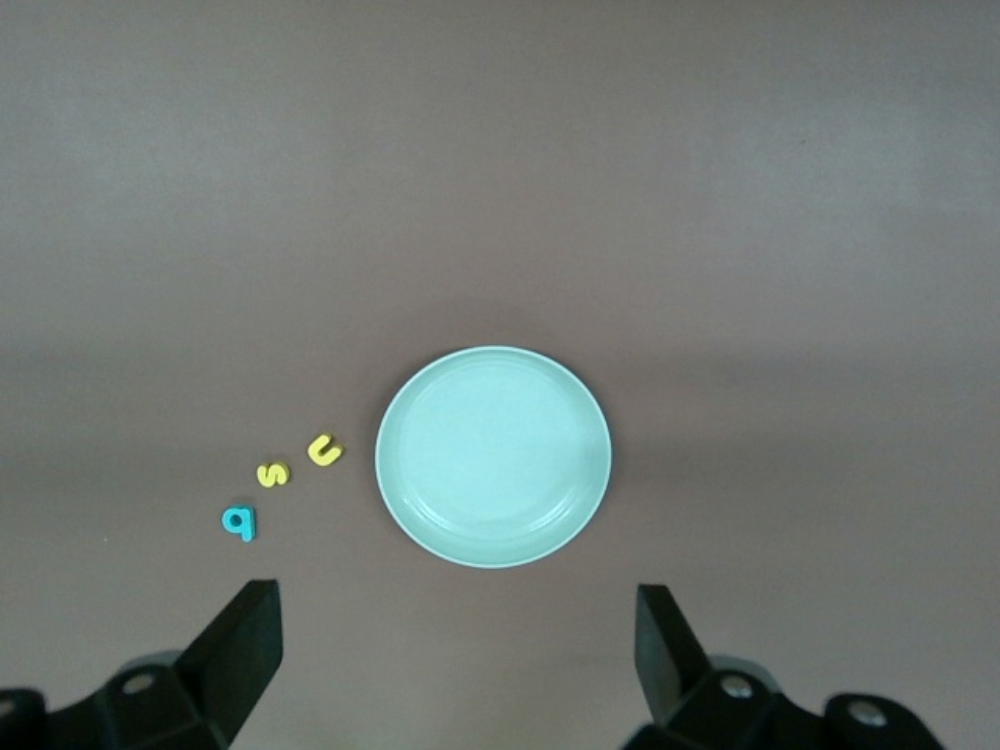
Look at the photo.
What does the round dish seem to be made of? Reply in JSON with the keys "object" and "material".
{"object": "round dish", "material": "plastic or glazed ceramic"}
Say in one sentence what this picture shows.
A light turquoise plate sits on a plain grey-brown surface with three small letter shapes to its left and two black gripper fingers at the bottom of the view.
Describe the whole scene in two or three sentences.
The camera looks down on a mostly bare grey-brown surface with an empty pale turquoise plate near the middle. To the left of the plate are two yellow letter shapes and one blue one, set out in a slanting line. The black fingers of a gripper reach in from the bottom left and bottom right.
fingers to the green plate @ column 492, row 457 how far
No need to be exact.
0.37 metres.
